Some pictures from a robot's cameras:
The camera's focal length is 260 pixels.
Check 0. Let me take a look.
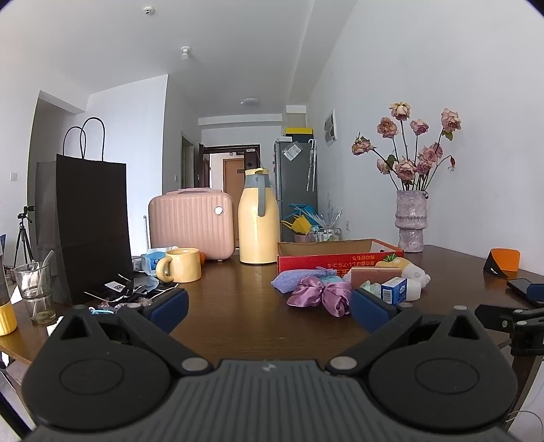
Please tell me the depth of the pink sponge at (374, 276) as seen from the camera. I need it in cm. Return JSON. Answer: {"result_cm": 44.4}
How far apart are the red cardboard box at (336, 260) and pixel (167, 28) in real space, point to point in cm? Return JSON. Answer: {"result_cm": 264.6}
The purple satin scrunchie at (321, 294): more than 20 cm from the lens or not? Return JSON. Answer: {"result": true}
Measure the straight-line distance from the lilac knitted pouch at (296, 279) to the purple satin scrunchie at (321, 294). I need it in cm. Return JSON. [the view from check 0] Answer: {"result_cm": 9.2}
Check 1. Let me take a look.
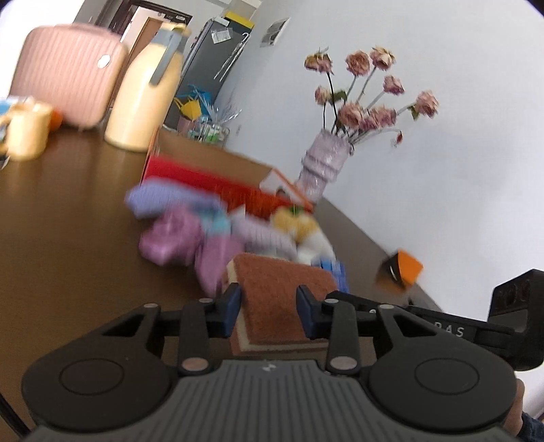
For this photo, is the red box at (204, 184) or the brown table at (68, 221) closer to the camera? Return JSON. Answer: {"result": "brown table"}
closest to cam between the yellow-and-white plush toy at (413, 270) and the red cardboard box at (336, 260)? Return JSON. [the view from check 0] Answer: {"result": "yellow-and-white plush toy"}
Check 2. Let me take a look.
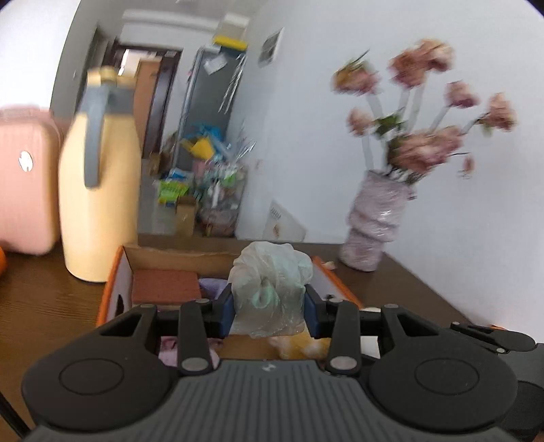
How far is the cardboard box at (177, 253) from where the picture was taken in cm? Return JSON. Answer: {"result_cm": 36.5}
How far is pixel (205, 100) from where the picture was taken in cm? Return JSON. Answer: {"result_cm": 256.9}
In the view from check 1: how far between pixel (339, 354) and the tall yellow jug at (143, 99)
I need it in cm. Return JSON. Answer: {"result_cm": 58.1}
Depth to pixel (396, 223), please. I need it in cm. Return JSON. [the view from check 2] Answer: {"result_cm": 55.9}
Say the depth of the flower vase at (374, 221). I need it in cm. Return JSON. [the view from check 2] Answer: {"result_cm": 55.8}
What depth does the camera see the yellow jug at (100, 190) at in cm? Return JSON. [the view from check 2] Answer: {"result_cm": 28.1}
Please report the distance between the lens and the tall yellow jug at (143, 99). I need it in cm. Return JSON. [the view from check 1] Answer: {"result_cm": 45.2}
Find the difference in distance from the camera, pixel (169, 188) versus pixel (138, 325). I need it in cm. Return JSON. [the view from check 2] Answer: {"result_cm": 243.7}
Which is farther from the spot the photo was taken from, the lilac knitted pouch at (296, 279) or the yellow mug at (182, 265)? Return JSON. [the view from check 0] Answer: {"result": "yellow mug"}
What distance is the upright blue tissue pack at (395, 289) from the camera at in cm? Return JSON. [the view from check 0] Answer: {"result_cm": 33.3}
